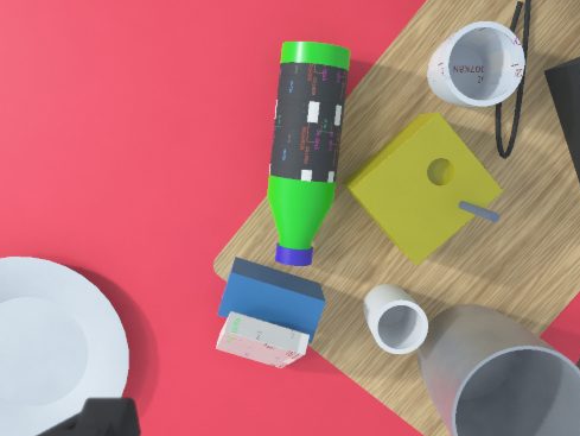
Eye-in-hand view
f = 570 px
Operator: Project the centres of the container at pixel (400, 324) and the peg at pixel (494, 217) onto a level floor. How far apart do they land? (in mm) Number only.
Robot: 106
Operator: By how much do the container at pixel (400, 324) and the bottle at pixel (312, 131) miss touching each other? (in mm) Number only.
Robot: 60
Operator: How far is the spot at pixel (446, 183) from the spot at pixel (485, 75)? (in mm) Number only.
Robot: 107
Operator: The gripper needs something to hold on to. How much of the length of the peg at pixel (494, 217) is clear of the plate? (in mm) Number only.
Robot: 62
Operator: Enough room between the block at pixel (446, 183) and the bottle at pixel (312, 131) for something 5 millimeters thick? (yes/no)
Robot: yes
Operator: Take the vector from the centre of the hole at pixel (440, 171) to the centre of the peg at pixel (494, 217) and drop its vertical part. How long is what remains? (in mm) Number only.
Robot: 31
